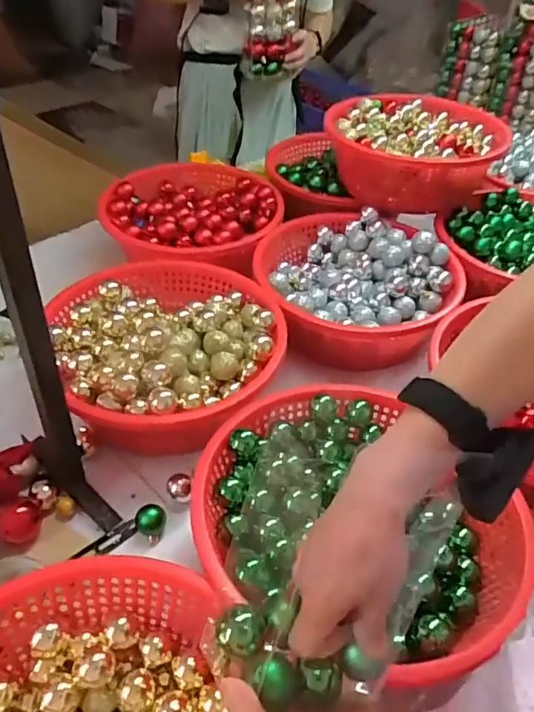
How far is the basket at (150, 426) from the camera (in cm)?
85.2
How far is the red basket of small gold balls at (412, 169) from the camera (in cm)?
115.6
